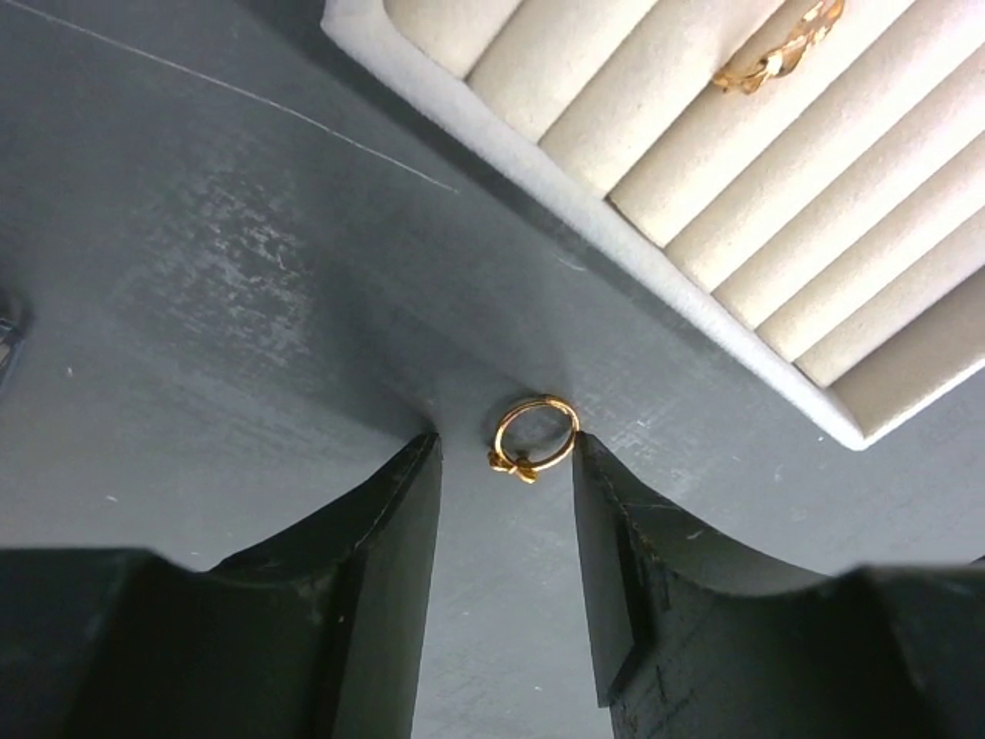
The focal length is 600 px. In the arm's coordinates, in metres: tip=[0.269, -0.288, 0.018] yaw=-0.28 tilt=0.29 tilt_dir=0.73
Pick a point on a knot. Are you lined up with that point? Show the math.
Knot: at (516, 467)
Where the gripper would land: (501, 436)
Offset right in the image ≈ 0.004 m
Offset up in the image ≈ -0.009 m
Image right, in the arm's axes = (cos(yaw), sin(yaw)) = (cos(-0.28), sin(-0.28)) = (0.961, -0.276)
Image up, in the arm's axes = (-sin(yaw), cos(yaw)) = (0.276, 0.961)
Move = offset right · image right + offset up · image up = 0.004 · (0.961, -0.276) + (-0.009) · (0.276, 0.961) = (0.001, -0.010) m
New position = tip + move = (0.269, -0.288) + (0.001, -0.010) = (0.270, -0.298) m
Distance to move = √(0.001² + (-0.010)²) = 0.010 m
Lined up (within 0.02 m)? 0.010 < 0.02, so yes
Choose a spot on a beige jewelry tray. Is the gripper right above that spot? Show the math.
Beige jewelry tray: at (585, 231)
Where the gripper would land: (501, 436)
Offset right in the image ≈ 0.008 m
Offset up in the image ≈ 0.068 m
Image right, in the arm's axes = (cos(yaw), sin(yaw)) = (cos(-0.28), sin(-0.28)) = (0.961, -0.276)
Image up, in the arm's axes = (-sin(yaw), cos(yaw)) = (0.276, 0.961)
Move = offset right · image right + offset up · image up = 0.008 · (0.961, -0.276) + 0.068 · (0.276, 0.961) = (0.026, 0.063) m
New position = tip + move = (0.269, -0.288) + (0.026, 0.063) = (0.295, -0.225) m
Distance to move = √(0.026² + 0.063²) = 0.068 m
Lined up (within 0.02 m)? 0.068 ≥ 0.02, so no
